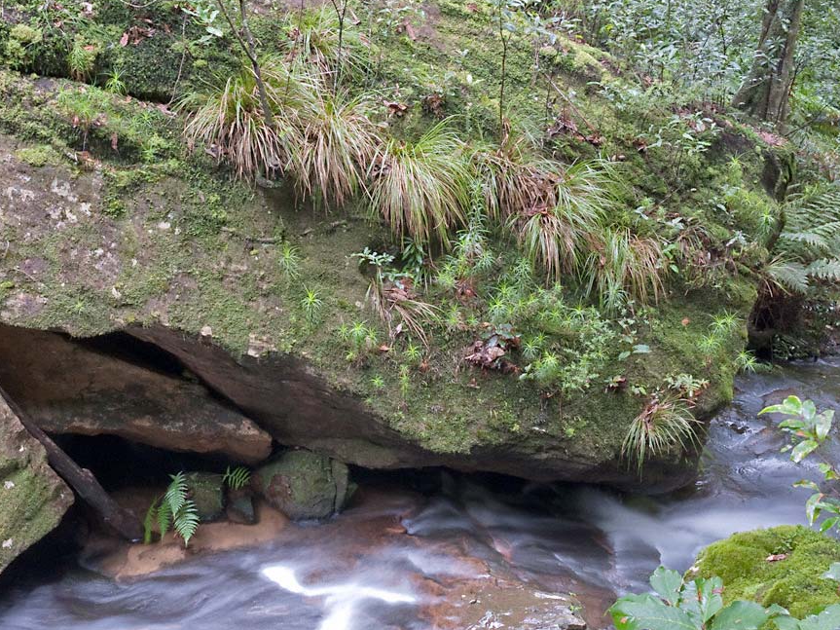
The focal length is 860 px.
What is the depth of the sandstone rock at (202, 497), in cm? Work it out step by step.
Opposite edges: (204, 472), (204, 522)
Actual size ~ 32.5 cm
Size in the image = 522 - 472 = 50 px
Depth = focal length * actual size / size in the image = 860 * 32.5 / 50 = 559.0 cm
